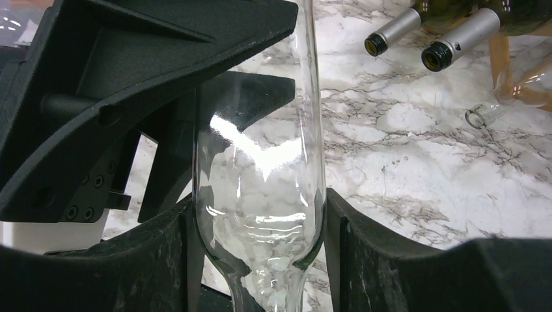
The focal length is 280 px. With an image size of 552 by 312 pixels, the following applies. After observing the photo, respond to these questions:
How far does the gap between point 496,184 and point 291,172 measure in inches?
15.79

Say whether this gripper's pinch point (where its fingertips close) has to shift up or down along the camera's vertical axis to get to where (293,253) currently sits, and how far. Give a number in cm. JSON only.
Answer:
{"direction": "down", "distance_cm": 2.1}

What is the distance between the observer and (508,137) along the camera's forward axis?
1.302 ft

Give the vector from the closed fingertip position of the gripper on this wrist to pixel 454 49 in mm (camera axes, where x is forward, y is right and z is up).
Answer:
(114, 171, 121)

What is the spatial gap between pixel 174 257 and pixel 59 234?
6.5 centimetres

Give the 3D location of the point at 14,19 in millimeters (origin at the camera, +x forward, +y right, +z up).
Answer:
(366, -343, 180)

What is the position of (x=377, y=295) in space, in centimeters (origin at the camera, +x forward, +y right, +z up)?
(6.3, 2.2, -3.1)

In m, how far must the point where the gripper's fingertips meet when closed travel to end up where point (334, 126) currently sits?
0.30

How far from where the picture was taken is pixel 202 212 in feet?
0.39

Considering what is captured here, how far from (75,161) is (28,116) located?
19mm

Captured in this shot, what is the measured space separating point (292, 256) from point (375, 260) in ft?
0.19

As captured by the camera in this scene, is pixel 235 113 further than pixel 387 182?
No

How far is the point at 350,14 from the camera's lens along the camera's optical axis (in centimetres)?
46.2

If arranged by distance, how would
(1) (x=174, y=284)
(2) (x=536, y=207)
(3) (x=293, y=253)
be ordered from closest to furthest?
(1) (x=174, y=284), (3) (x=293, y=253), (2) (x=536, y=207)

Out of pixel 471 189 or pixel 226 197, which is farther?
pixel 471 189

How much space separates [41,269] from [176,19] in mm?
93

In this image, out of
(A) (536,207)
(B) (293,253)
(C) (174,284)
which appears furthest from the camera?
(A) (536,207)

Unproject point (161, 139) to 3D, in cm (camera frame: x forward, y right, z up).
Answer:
(17.3, -7.2, 1.1)

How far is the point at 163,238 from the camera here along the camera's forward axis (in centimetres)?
8.2

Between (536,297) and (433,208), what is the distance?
1.355ft

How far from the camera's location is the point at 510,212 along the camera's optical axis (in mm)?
379

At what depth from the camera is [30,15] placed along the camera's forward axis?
383 millimetres

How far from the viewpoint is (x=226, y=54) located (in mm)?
102

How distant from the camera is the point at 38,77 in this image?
88mm

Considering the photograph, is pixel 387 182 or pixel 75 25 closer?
pixel 75 25

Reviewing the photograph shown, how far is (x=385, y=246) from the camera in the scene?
2.87 inches

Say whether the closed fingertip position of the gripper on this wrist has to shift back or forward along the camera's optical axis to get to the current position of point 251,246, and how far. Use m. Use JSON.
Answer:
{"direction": "back", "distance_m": 0.032}
